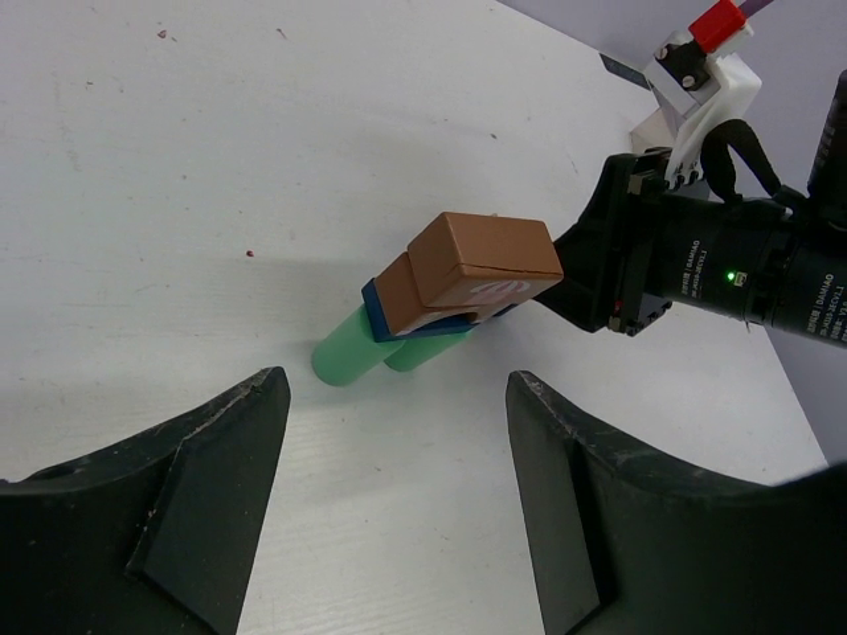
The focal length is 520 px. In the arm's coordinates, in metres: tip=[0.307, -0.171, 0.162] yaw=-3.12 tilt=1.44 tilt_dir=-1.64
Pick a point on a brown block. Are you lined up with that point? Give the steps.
Brown block: at (471, 261)
Spot straight below the gripper: (244, 482)
Error right in the image ~ 0.037 m
Error up in the image ~ 0.061 m
Image right, in the arm's axes = (cos(yaw), sin(yaw)) = (cos(-3.12), sin(-3.12)) = (-1.000, -0.022)
Image up, in the arm's axes = (-sin(yaw), cos(yaw)) = (0.022, -1.000)
Move = error right * image right + error up * image up = 0.037 * (-1.000, -0.022) + 0.061 * (0.022, -1.000) = (-0.036, -0.062) m
Target = tip + move = (0.307, -0.171) + (-0.036, -0.062) = (0.271, -0.233) m
Length of the move = sqrt((-0.036)**2 + (-0.062)**2) = 0.072 m
Lined up (within 0.02 m)? 0.072 >= 0.02, so no
